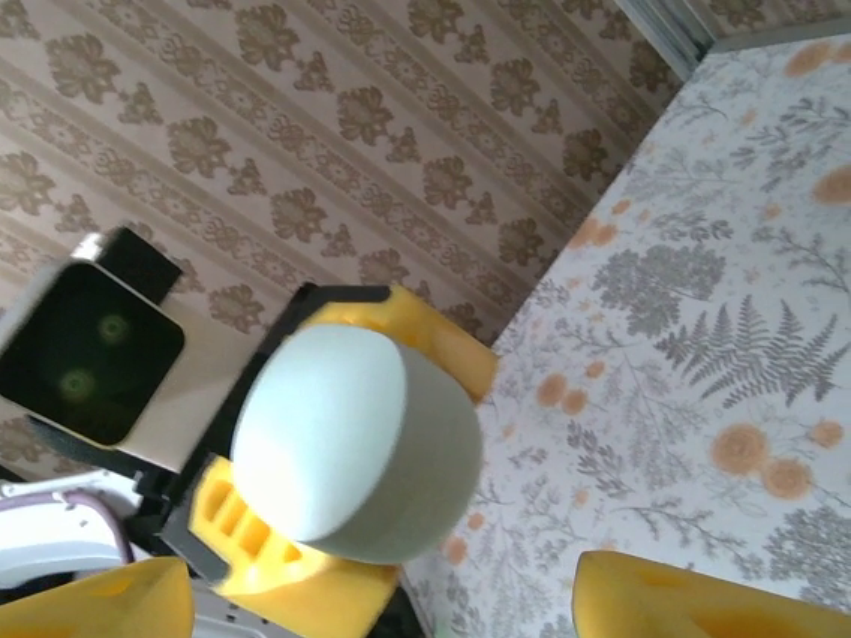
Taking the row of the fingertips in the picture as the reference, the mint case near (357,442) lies above it.
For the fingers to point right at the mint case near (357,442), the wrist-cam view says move up.
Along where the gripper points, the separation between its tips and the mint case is 0.6 inches.
